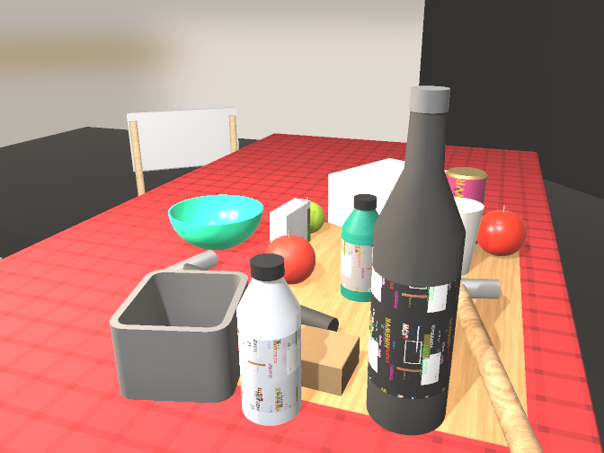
Measured point to point, the bin at (x=180, y=350) and the hammer at (x=493, y=368) are 30.8 centimeters apart.
Seen from the camera, the surface at (x=522, y=395) lies at a depth of 52.4 centimeters.
Straight-line distance, the bottle at (x=359, y=249) to the surface at (x=522, y=395): 25.5 centimeters.
Measured from the camera, the bin at (x=180, y=350) is 50.1 centimeters away.
The surface at (x=504, y=430) appears at a camera distance of 45.8 centimeters.
